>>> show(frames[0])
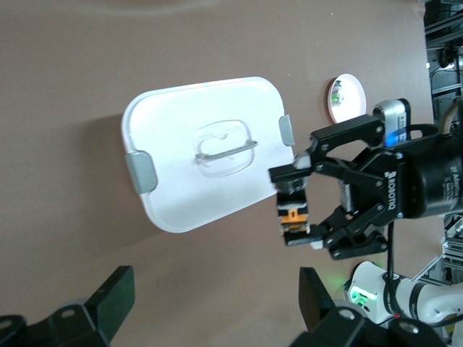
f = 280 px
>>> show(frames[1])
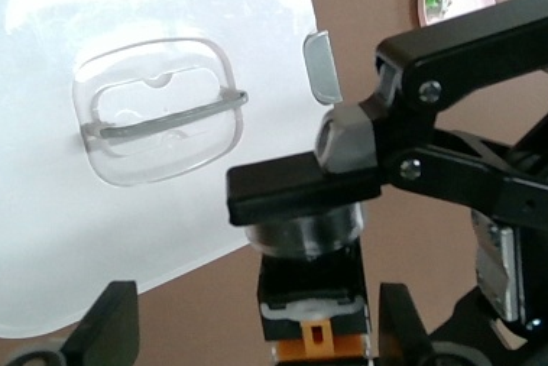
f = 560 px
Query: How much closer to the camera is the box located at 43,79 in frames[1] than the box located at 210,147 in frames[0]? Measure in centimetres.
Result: 14.6
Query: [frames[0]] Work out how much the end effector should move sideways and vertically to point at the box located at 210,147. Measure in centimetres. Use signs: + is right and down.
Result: (-3.2, -8.4)
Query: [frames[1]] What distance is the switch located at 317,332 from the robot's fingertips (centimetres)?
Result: 1.9
